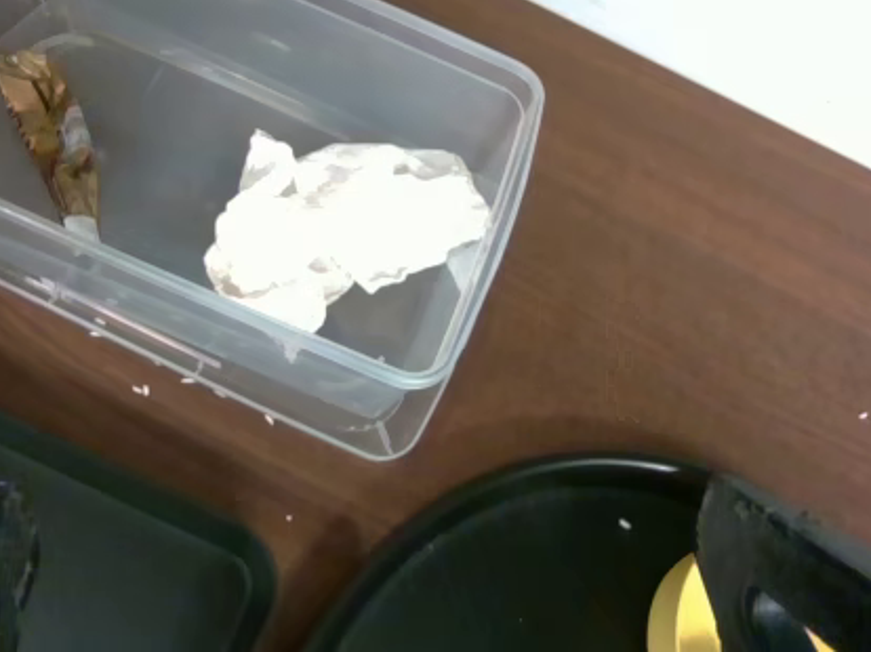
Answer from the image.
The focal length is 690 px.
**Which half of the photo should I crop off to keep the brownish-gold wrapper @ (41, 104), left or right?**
right

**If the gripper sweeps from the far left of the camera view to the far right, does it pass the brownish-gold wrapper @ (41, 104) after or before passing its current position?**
before

